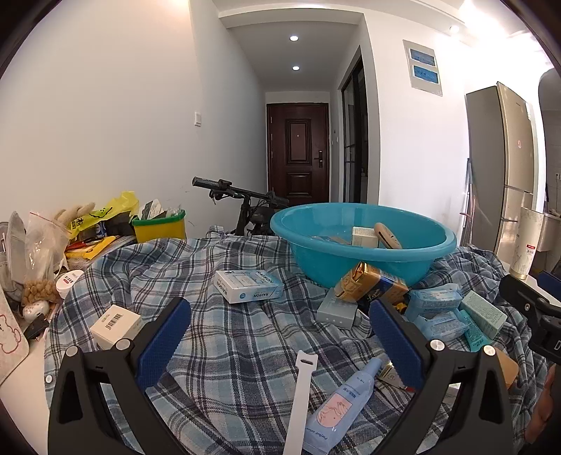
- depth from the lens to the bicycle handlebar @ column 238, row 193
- 32.0 in
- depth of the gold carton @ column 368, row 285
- 9.2 in
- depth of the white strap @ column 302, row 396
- 5.7 in
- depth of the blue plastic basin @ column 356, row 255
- 9.1 in
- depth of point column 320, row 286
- 12.9 in
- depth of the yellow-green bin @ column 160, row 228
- 18.0 in
